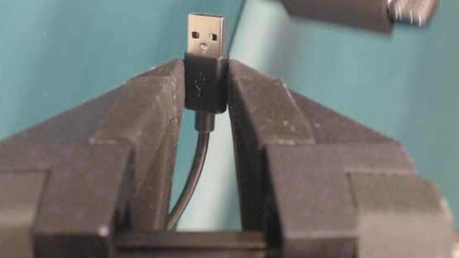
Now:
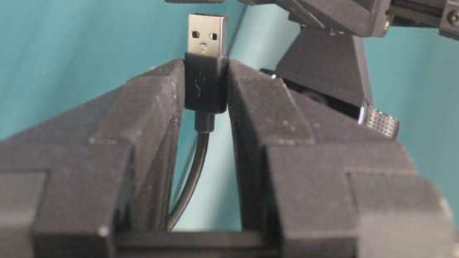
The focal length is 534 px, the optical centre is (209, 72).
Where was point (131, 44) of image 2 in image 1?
[117, 40]
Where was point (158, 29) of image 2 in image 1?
[145, 24]
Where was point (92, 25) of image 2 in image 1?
[73, 22]
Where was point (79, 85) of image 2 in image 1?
[64, 82]
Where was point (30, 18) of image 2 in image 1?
[6, 17]
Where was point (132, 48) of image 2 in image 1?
[118, 44]
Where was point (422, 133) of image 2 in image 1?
[431, 117]
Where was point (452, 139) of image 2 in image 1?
out of view
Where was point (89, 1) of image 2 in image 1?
out of view
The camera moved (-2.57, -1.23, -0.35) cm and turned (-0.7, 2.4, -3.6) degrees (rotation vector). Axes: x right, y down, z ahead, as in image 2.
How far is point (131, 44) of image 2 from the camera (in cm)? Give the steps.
Match in image 1: (117, 40)
Lens distortion: small
Corrected for the turn = (117, 40) rotated by (0.7, -2.4, 3.6) degrees = (96, 27)
Shift in x = 96 - 131 = -35 px
Pixels from centre = 96 - 209 = -113 px
Depth = (focal length * move right - pixels from centre * move ahead) / shift = (534 * (-2.57) - (-113) * (-0.35)) / (-35) = (-1372.38 - 39.55) / (-35) = -1411.93 / (-35) = 40.3 cm
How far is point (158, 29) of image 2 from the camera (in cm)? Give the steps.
Match in image 1: (145, 24)
Lens distortion: small
Corrected for the turn = (145, 24) rotated by (0.7, -2.4, 3.6) degrees = (125, 12)
Shift in x = 125 - 158 = -33 px
Pixels from centre = 125 - 209 = -84 px
Depth = (focal length * move right - pixels from centre * move ahead) / shift = (534 * (-2.57) - (-84) * (-0.35)) / (-33) = (-1372.38 - 29.4) / (-33) = -1401.78 / (-33) = 42.5 cm
